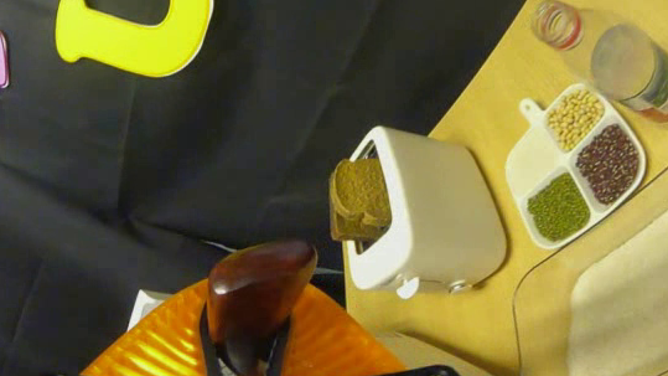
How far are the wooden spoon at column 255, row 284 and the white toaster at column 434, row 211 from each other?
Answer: around 37.6 centimetres
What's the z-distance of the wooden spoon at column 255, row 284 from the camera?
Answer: around 9.4 centimetres
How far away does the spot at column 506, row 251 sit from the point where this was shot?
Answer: around 49.1 centimetres
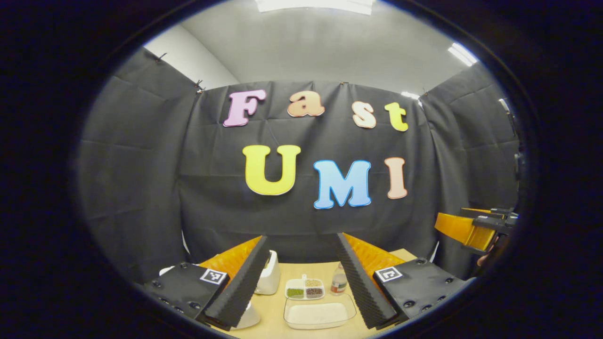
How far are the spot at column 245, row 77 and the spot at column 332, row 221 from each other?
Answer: around 197.8 centimetres
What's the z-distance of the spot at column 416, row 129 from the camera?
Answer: around 66.7 centimetres
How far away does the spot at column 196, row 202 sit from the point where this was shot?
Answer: around 58.8 centimetres
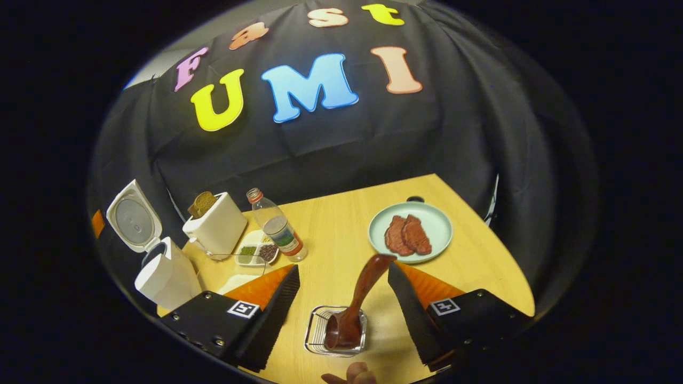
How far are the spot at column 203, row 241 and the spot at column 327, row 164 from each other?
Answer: around 58.9 centimetres
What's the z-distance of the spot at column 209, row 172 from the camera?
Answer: around 70.0 centimetres
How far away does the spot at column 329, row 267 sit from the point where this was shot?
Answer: around 37.2 centimetres
